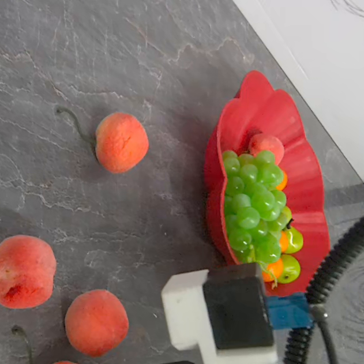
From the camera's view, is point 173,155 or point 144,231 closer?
point 144,231

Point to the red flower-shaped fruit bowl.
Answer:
(278, 117)

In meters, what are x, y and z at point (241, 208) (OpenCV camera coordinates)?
(0.047, 0.023, 0.364)

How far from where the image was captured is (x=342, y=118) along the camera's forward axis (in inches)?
32.56

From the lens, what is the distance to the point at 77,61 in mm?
317

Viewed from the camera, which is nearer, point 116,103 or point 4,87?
point 4,87

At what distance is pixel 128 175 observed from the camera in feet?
1.115

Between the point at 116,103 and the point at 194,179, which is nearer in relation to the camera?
the point at 116,103

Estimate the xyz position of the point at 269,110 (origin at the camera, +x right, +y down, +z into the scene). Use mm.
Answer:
(92, -74, 506)

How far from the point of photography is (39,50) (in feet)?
0.939

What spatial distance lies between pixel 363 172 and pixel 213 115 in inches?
22.97

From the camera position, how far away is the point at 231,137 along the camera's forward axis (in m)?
0.490

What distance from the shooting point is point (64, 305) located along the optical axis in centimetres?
25.9

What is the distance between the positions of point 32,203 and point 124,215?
0.092 metres

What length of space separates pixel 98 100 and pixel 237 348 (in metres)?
0.223

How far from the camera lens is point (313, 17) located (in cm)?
65.9

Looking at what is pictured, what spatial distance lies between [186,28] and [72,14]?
0.171m

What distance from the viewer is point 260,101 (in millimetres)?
490
